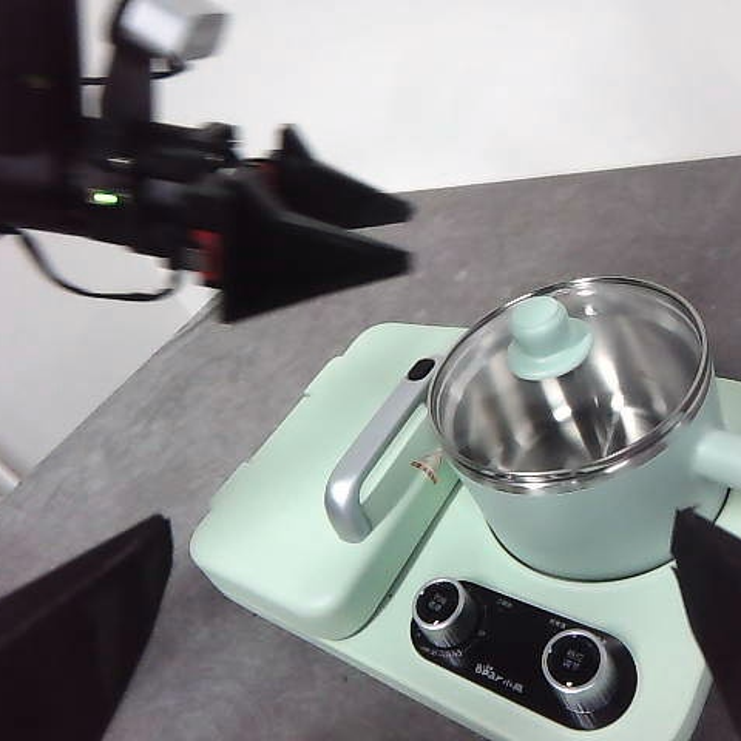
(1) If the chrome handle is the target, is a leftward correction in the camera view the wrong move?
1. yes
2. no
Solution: 2. no
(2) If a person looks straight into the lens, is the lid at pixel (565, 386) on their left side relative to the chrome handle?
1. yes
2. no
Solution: 1. yes
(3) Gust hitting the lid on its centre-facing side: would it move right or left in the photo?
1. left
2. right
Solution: 2. right
